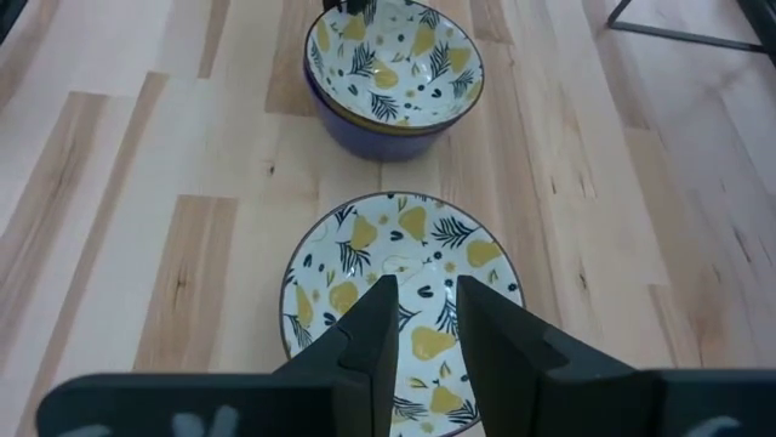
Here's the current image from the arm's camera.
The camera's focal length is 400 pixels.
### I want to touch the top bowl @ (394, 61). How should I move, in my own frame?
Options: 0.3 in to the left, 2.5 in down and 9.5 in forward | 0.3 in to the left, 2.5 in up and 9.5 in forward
0.3 in to the left, 2.5 in up and 9.5 in forward

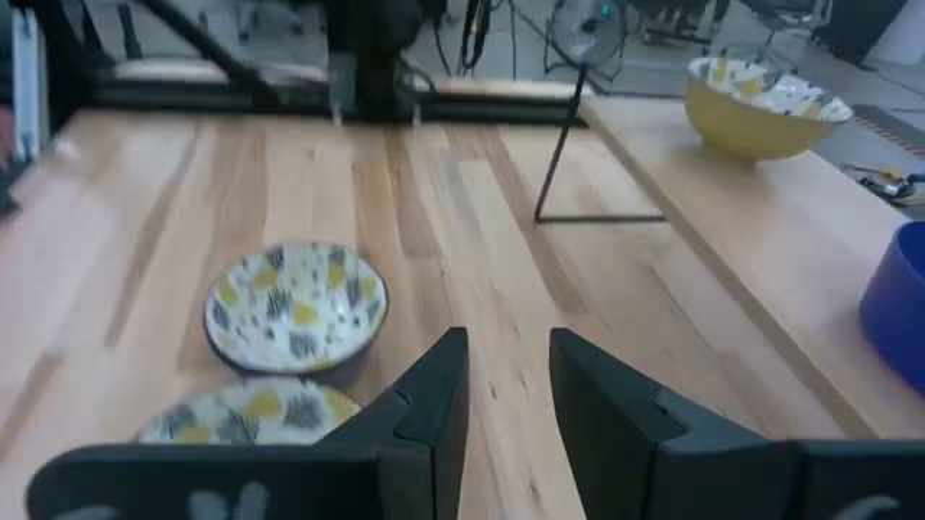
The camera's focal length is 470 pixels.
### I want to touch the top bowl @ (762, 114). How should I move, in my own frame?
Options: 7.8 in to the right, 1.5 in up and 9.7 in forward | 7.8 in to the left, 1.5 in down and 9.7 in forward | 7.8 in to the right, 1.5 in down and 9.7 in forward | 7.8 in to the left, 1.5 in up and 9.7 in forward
7.8 in to the right, 1.5 in up and 9.7 in forward

